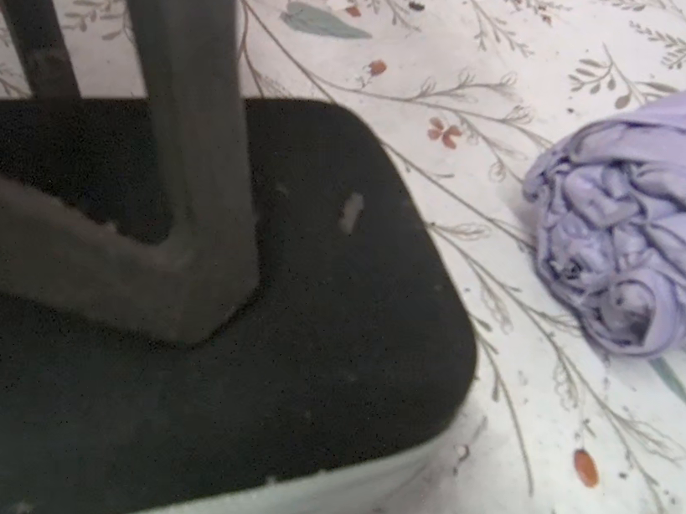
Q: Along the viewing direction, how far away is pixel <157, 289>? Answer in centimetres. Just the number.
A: 7
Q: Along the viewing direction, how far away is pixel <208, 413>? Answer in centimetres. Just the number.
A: 8
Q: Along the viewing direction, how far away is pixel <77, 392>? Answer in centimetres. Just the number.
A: 7
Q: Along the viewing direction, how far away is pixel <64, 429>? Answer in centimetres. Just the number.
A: 7
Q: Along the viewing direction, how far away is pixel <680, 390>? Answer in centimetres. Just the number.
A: 16
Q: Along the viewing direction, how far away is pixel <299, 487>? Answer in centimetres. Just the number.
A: 9
